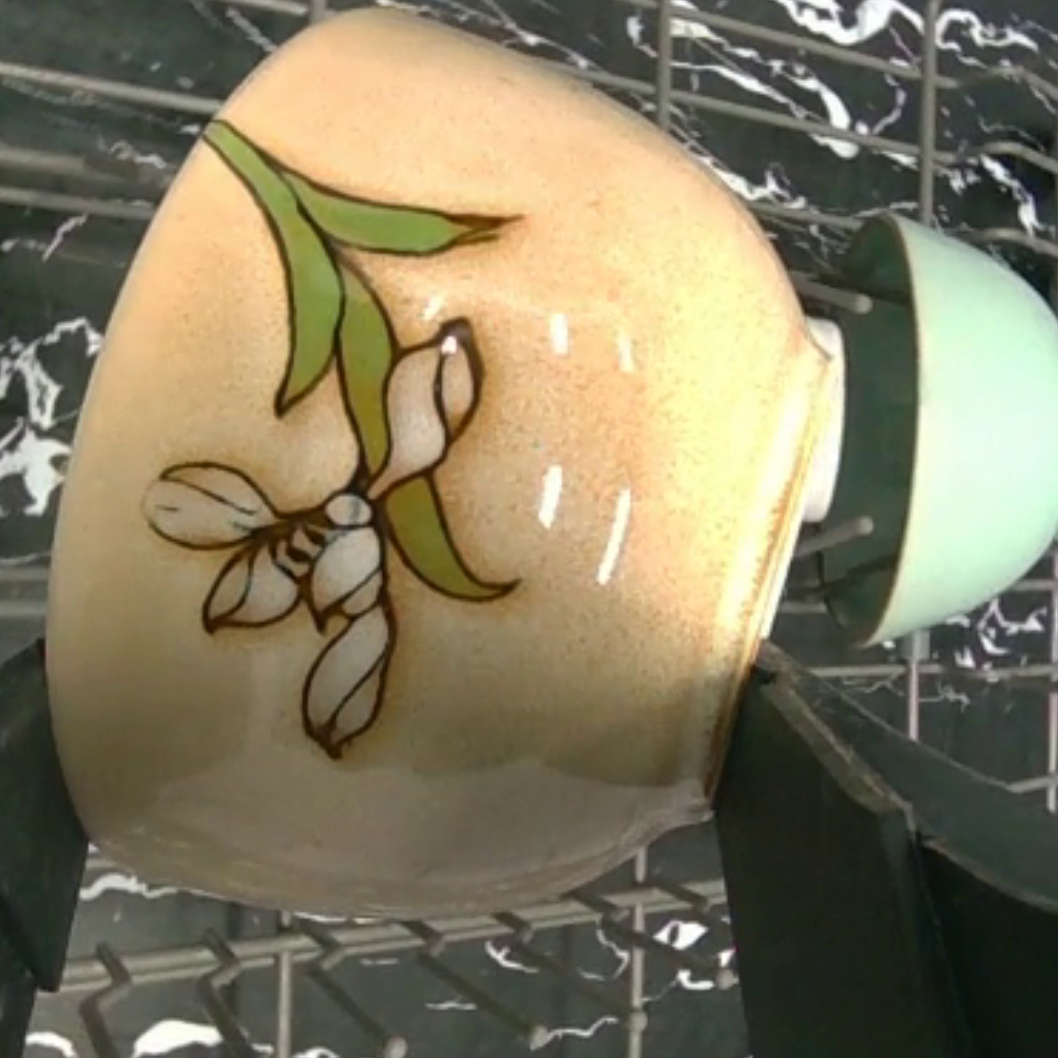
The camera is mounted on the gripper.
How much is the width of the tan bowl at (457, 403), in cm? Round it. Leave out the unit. 7
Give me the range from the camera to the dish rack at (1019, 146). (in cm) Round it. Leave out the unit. 47
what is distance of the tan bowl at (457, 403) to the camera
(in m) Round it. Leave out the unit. 0.11
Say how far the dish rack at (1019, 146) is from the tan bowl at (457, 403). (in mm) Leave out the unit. 435
